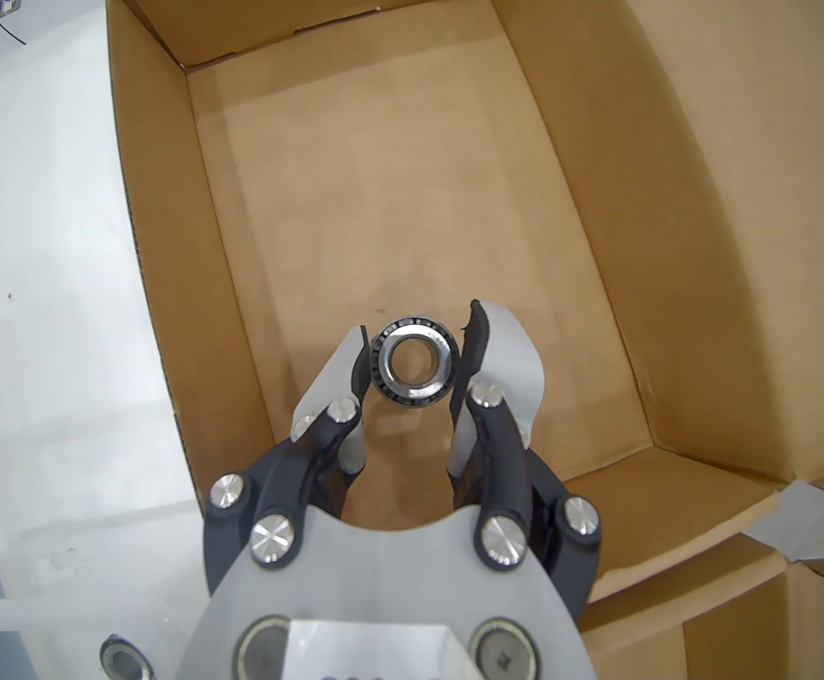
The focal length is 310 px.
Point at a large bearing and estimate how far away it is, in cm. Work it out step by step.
Position in the image: (413, 395)
Endpoints: (403, 405), (422, 317)
Size in pixels = √((422 − 403)² + (405 − 317)²) = 90 px
Real size ≈ 3.8 cm
Depth = focal length × real size / size in pixels = 310 × 3.8 / 90 = 13.1 cm
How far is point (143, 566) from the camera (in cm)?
16.4
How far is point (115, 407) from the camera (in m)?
0.172
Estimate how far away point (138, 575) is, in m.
0.163
